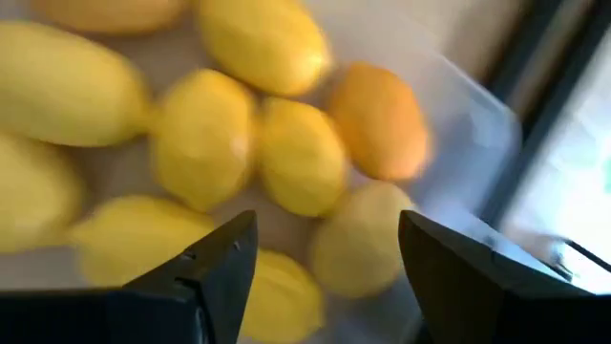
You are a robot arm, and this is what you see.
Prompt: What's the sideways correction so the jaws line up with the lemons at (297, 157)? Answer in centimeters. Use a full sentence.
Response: In the left-right direction, the lemons at (297, 157) is displaced from the claw by 1.4 cm to the left.

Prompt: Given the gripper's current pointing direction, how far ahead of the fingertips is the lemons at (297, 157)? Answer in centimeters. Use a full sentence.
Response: Looking down the gripper's axis, the fingertips are behind the lemons at (297, 157) by 6.2 cm.

